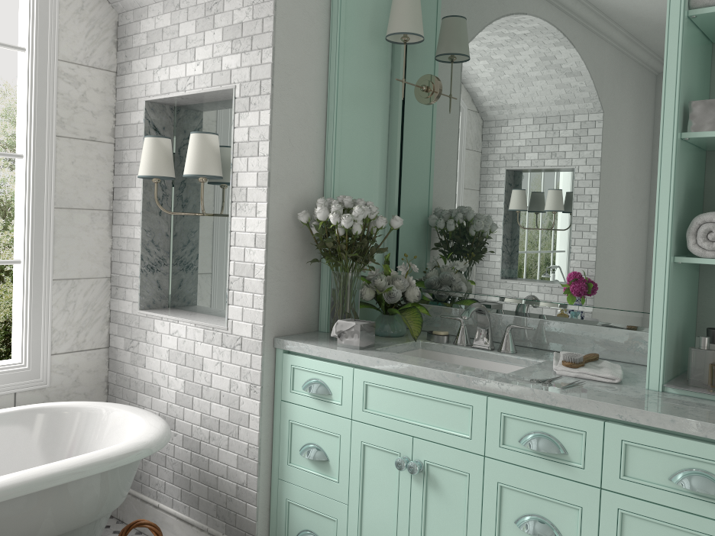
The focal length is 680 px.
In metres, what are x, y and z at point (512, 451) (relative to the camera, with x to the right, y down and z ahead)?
(0.52, 0.62, 2.31)

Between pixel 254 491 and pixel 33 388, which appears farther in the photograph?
pixel 33 388

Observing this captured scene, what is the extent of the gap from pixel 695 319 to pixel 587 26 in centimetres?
128

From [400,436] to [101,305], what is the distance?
1935 mm

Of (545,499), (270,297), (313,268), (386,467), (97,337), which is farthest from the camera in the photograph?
(97,337)

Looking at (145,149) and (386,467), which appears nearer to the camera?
(386,467)

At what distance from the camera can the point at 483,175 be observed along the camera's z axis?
10.3 feet

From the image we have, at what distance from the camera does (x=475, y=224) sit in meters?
3.18

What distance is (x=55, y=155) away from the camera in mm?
3400

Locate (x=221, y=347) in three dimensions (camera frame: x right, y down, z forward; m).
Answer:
(-0.63, 0.36, 3.14)

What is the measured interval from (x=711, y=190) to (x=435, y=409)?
4.37 ft

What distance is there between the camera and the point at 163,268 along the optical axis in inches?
143

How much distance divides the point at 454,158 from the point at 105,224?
190 centimetres

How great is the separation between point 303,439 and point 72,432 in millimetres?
1111

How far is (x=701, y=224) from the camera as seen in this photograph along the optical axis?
2227mm

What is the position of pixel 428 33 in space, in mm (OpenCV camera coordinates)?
(350, -1162, 3316)

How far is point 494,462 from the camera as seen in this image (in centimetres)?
236

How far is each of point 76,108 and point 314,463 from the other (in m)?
2.16

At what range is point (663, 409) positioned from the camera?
2.05 meters

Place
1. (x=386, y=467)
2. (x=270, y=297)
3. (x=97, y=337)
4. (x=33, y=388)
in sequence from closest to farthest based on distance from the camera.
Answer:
(x=386, y=467), (x=270, y=297), (x=33, y=388), (x=97, y=337)

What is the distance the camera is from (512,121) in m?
3.05

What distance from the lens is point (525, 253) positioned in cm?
303
